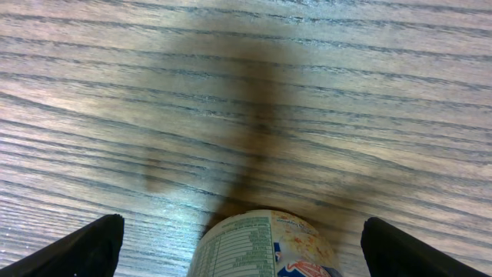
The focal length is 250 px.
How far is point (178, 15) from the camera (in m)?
0.093
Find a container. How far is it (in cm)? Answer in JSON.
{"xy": [264, 243], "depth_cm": 9.0}
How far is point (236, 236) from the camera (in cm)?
9.5
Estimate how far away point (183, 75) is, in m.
0.099
